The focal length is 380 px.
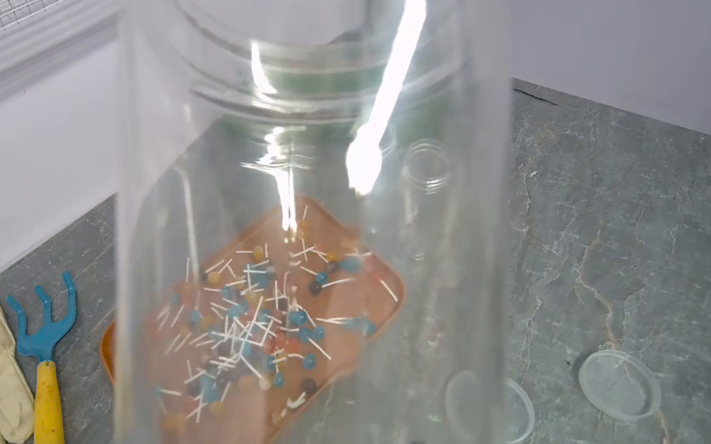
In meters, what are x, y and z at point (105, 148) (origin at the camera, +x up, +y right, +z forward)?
(0.107, -0.386, 0.545)

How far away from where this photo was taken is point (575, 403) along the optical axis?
358mm

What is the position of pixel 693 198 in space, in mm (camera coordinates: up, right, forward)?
(22, 380, 512)

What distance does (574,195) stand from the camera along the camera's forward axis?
20.37 inches

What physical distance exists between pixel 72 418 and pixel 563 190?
609mm

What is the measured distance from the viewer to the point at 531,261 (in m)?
0.454

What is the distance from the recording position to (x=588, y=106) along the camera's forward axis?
63.6cm

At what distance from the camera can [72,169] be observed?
51.8cm

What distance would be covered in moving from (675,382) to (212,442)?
1.283 feet

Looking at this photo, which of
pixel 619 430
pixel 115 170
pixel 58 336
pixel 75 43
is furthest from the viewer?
pixel 115 170

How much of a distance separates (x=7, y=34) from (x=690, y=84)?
84.9cm

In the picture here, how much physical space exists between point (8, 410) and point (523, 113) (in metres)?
0.746

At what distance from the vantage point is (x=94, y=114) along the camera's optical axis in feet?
1.699

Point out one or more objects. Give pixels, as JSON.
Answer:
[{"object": "jar", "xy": [311, 210]}]

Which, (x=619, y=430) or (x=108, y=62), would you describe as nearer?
(x=619, y=430)

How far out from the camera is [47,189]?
1.642 ft

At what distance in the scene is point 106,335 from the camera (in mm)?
392

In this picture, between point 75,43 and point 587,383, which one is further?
point 75,43
